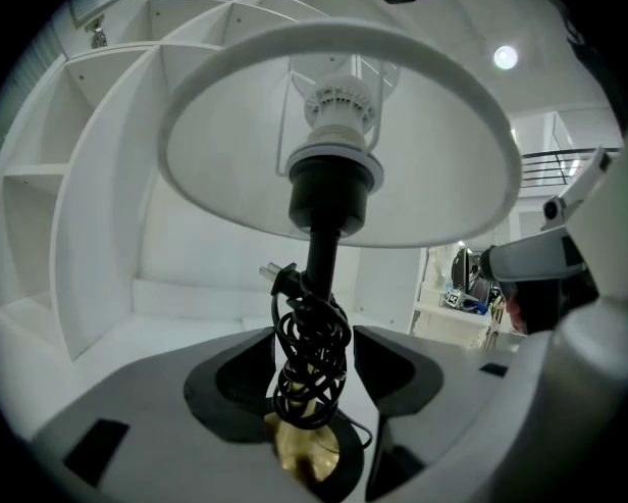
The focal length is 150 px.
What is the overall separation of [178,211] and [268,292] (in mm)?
333

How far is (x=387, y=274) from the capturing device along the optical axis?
48.3 cm

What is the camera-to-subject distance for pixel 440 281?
954 mm

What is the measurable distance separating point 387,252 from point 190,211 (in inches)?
23.86

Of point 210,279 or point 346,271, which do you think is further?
point 346,271

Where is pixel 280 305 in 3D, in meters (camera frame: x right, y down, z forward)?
(-0.099, 0.162, 0.442)

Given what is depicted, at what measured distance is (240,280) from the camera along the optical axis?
1.315 ft

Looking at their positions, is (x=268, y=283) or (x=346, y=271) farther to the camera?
(x=346, y=271)

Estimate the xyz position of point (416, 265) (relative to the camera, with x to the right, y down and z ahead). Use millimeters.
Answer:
(302, 43, 404)

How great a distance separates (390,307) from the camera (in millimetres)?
458

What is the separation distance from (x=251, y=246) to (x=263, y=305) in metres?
0.176

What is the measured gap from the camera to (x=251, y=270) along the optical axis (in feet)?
1.362

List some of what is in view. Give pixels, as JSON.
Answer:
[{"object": "table lamp", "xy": [325, 193]}, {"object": "shade", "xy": [234, 183]}, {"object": "plug", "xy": [276, 279]}]

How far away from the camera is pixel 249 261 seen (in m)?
0.412

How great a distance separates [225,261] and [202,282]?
0.278 ft

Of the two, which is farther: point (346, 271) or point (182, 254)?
point (346, 271)

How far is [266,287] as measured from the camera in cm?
43.5

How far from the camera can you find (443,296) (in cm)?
76.5
